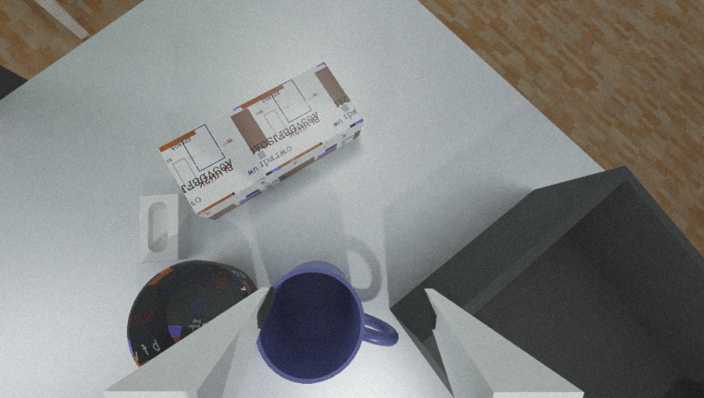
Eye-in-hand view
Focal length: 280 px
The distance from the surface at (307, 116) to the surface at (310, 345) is 216 mm.
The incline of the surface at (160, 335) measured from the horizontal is 82°.
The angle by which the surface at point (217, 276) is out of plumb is 90°.
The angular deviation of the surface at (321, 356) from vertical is 0°.
